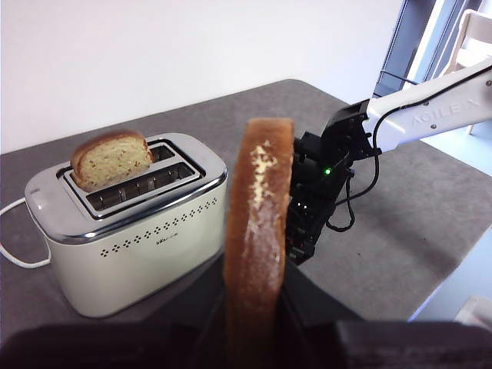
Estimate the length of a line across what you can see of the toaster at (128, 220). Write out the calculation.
True size ≈ 23.1 cm
Opposite edges: (51, 252), (226, 180)
Size in the image = √((226 - 51)² + (252 - 180)²) = 189 px
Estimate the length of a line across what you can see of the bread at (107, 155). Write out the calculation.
True size ≈ 6.4 cm
Opposite edges: (100, 135), (117, 181)
Size in the image = √((117 - 100)² + (181 - 135)²) = 49 px
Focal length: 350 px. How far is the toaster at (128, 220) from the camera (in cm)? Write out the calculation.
Depth = focal length × true size / size in the image = 350 × 23.1 / 189 = 42.8 cm
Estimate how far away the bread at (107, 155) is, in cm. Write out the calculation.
Depth = focal length × true size / size in the image = 350 × 6.4 / 49 = 45.7 cm
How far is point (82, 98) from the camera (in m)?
0.82
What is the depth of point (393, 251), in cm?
66.0
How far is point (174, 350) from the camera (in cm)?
5.9
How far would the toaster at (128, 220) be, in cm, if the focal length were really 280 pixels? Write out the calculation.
Depth = focal length × true size / size in the image = 280 × 23.1 / 189 = 34.2 cm
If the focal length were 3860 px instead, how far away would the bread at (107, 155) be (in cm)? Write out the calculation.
Depth = focal length × true size / size in the image = 3860 × 6.4 / 49 = 504.2 cm
